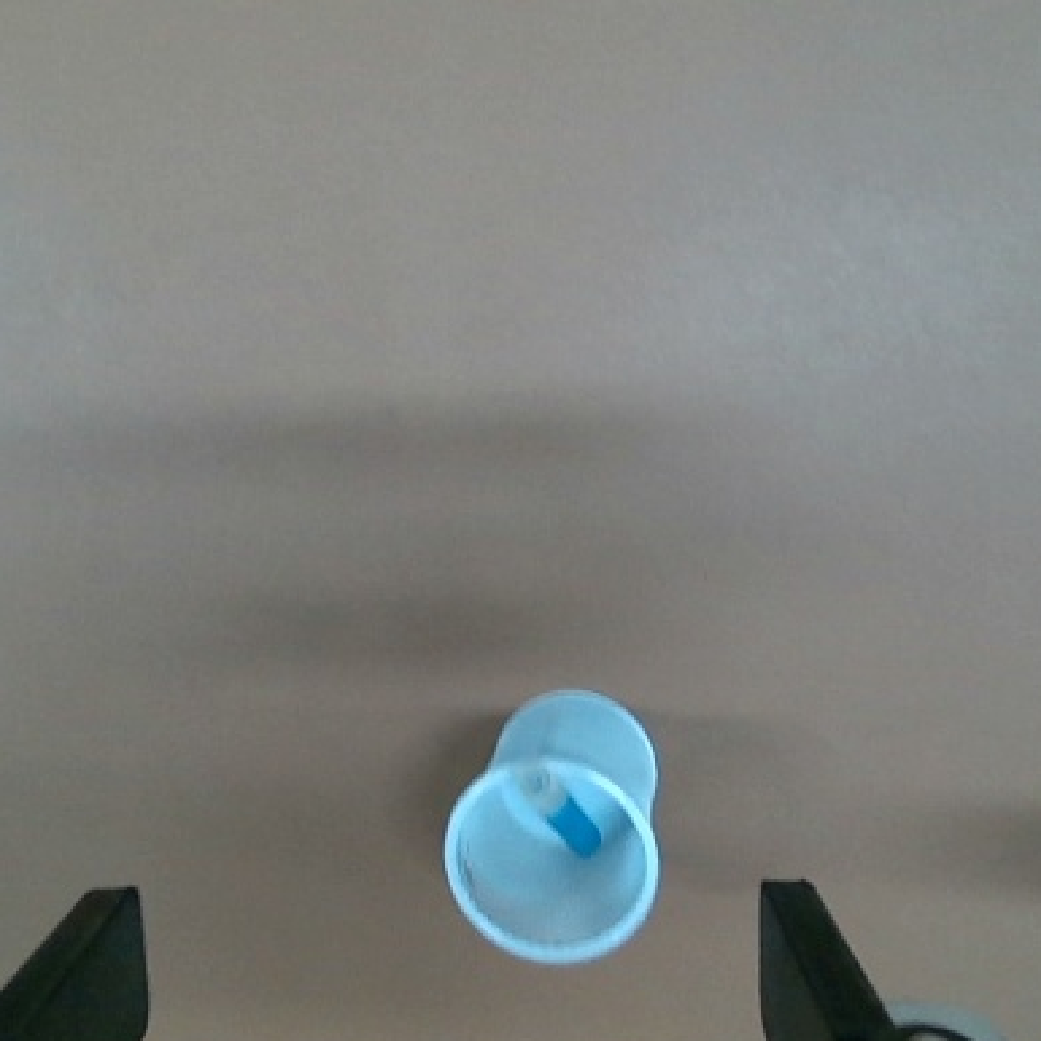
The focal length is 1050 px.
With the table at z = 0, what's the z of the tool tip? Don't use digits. Thirty-five centimetres
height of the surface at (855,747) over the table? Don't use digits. Zero centimetres
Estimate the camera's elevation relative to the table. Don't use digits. Fifty centimetres
